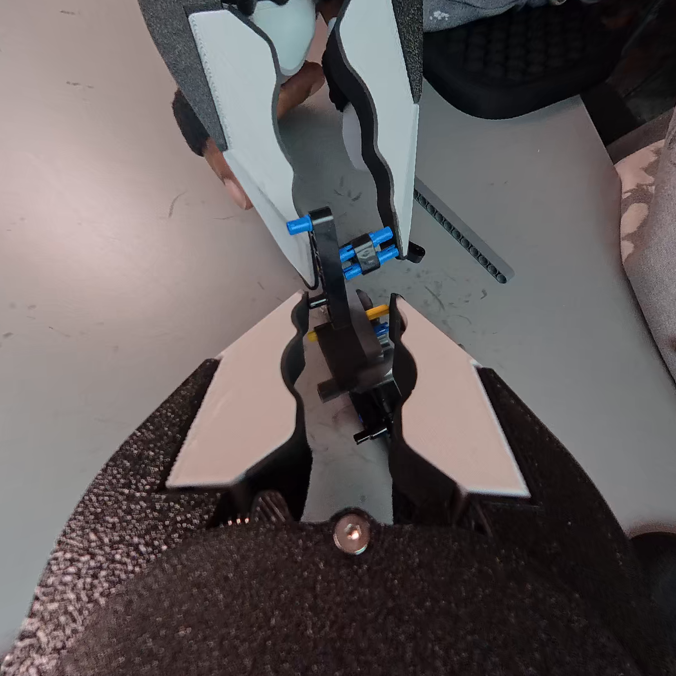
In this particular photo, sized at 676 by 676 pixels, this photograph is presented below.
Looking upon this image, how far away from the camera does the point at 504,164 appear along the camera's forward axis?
22.6cm

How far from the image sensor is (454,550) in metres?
0.050

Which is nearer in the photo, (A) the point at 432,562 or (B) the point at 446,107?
(A) the point at 432,562

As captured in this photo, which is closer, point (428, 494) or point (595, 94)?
point (428, 494)

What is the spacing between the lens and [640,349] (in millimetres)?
190

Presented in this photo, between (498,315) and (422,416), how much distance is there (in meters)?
0.141

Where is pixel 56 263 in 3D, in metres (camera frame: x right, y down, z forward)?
(-0.154, -0.041, 0.179)

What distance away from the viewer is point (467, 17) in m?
0.230

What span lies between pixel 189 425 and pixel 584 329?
223 mm

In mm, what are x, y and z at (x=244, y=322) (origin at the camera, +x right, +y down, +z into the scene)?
(-52, -9, 177)

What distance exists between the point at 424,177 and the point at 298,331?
172mm

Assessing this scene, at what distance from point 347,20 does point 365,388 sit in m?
0.142

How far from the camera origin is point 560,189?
223 mm

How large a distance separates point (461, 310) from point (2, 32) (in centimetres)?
36.8

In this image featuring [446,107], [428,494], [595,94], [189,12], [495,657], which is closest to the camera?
[495,657]

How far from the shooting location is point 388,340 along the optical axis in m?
0.148

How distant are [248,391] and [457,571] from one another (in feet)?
0.197

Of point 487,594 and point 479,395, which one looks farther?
point 479,395

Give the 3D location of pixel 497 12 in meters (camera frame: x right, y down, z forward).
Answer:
(0.125, -0.254, 0.235)

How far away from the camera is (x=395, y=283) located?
0.627 ft

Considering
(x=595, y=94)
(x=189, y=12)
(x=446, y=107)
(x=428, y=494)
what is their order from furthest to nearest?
(x=595, y=94), (x=446, y=107), (x=189, y=12), (x=428, y=494)

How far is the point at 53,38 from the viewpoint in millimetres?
226

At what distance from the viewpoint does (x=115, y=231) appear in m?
0.187
